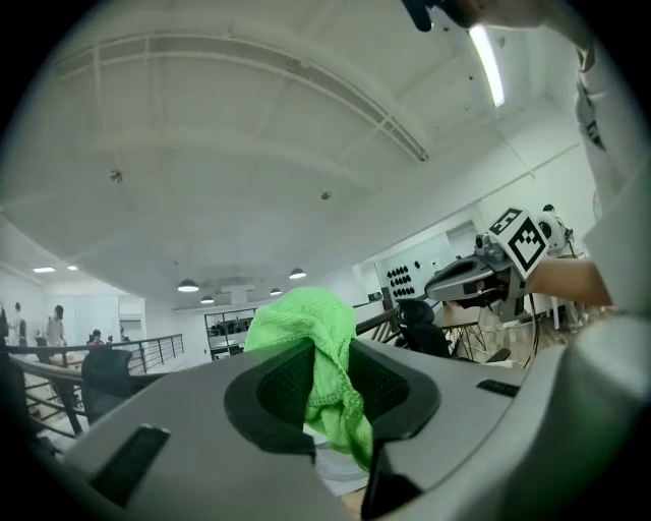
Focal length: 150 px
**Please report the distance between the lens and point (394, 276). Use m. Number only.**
5.35

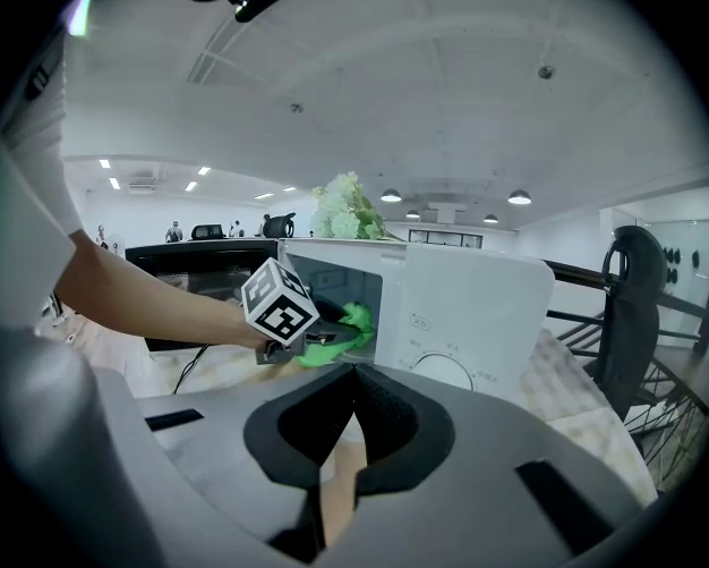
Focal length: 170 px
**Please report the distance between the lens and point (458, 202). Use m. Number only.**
5.60

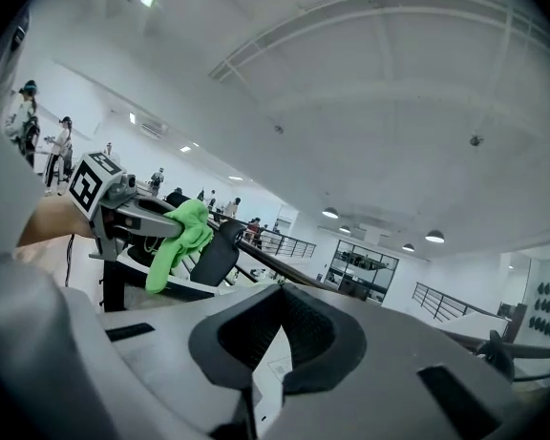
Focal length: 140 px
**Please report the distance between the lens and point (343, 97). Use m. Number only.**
1.89

